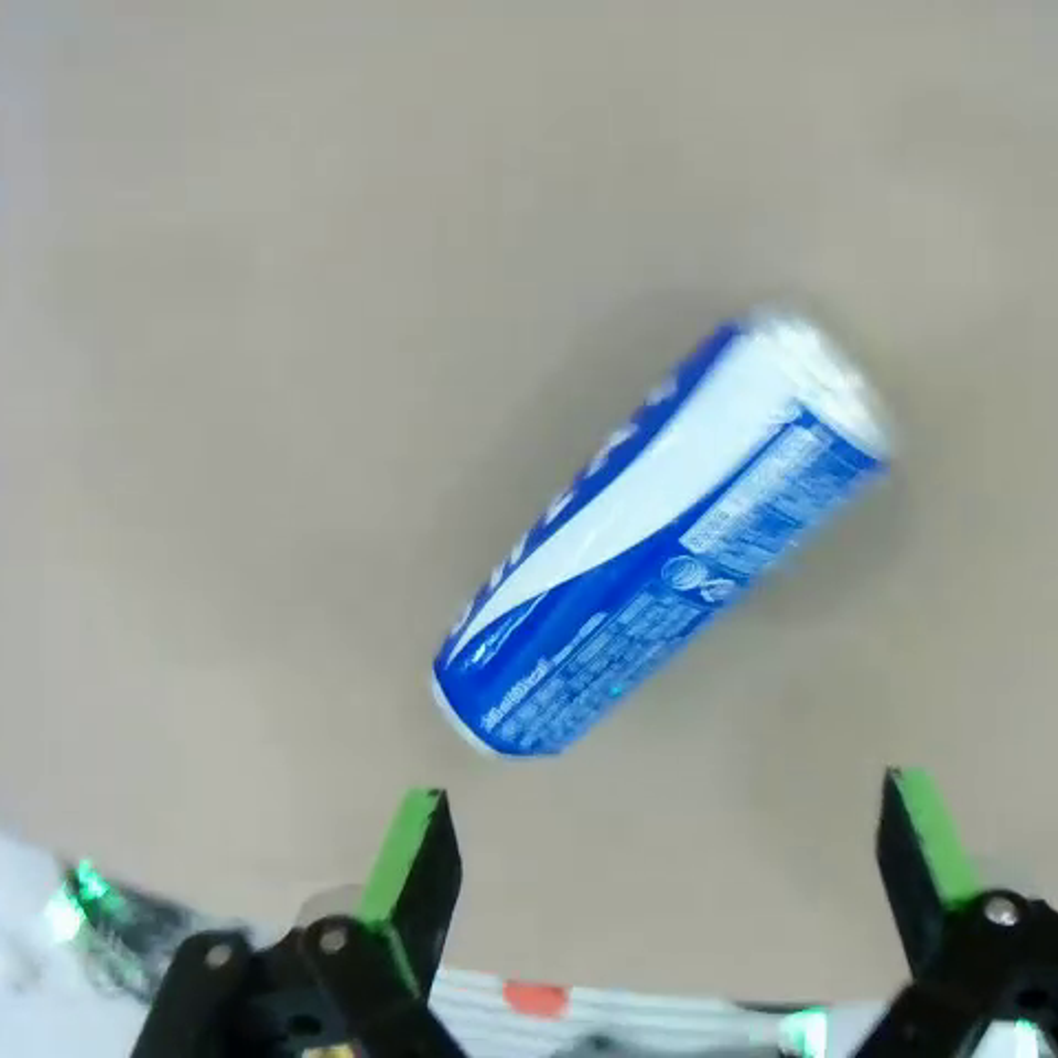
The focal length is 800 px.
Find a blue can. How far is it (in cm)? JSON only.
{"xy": [763, 435], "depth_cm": 15.6}
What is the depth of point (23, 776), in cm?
38.5
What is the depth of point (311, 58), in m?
0.181
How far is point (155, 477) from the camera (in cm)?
25.3
